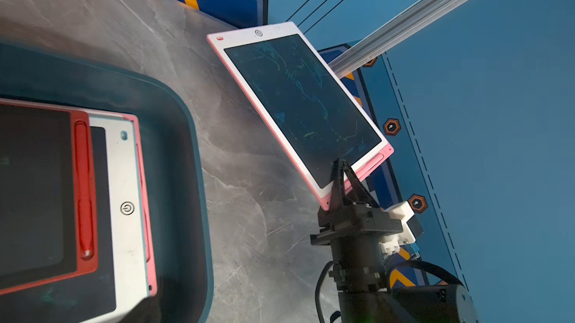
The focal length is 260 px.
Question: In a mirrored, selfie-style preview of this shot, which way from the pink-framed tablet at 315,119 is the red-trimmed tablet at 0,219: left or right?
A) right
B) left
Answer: A

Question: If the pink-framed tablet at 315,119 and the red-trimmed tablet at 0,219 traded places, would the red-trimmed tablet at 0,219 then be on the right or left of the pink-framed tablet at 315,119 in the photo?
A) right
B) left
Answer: A

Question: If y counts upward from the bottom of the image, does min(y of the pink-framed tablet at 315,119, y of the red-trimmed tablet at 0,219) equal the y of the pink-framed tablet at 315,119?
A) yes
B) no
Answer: B

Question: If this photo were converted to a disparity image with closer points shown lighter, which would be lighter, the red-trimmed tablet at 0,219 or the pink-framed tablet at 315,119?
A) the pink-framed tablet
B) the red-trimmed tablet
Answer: B

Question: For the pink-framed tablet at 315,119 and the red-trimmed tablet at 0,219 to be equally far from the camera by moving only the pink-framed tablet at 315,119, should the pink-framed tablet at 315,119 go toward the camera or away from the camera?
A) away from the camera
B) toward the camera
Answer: B

